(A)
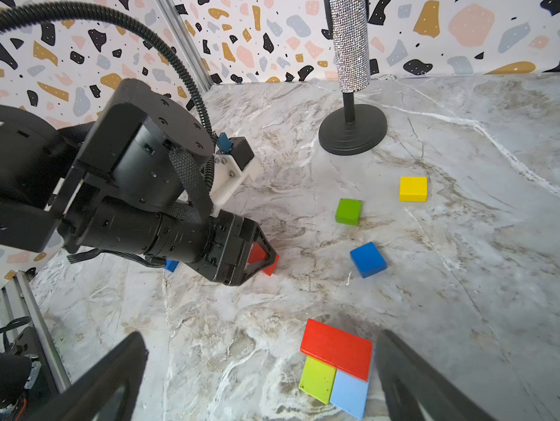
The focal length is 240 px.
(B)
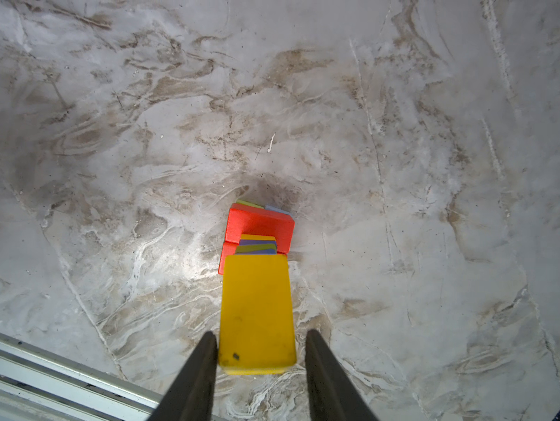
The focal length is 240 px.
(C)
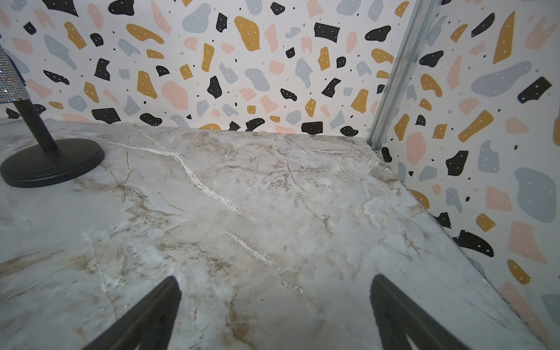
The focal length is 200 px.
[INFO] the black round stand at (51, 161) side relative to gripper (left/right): left
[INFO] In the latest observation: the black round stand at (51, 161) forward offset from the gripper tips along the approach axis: 8.2 in
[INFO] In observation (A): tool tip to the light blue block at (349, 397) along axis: 2.3 in
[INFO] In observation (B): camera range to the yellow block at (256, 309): 3.6 in
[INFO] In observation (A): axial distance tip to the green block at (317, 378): 2.9 in
